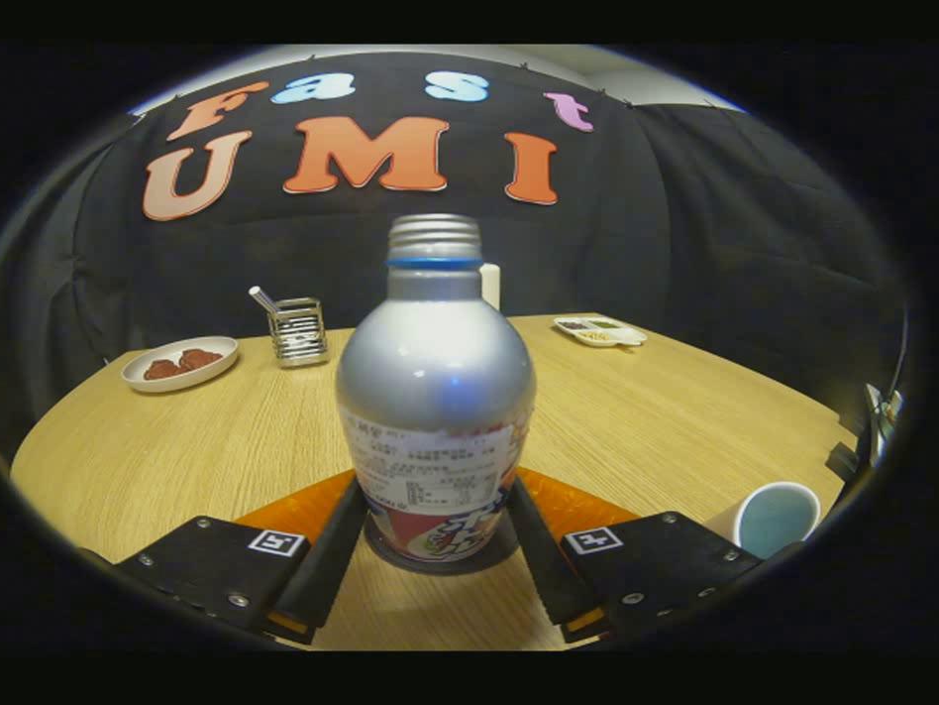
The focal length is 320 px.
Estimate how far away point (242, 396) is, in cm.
29.2
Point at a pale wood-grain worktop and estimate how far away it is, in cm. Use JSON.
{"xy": [181, 438], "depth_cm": 22.1}
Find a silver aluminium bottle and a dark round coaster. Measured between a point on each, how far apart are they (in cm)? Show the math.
Silver aluminium bottle: at (433, 388), depth: about 8.1 cm
Dark round coaster: at (433, 569), depth: about 12.3 cm
Gap across the image: about 10.5 cm
Depth gap = 12.3 - 8.1 = 4.2 cm
Straight-line distance = sqrt(gap across the image^2 + depth gap^2) = sqrt(10.5^2 + 4.2^2) = 11.3 cm
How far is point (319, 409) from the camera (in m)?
0.270
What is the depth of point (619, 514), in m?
0.085
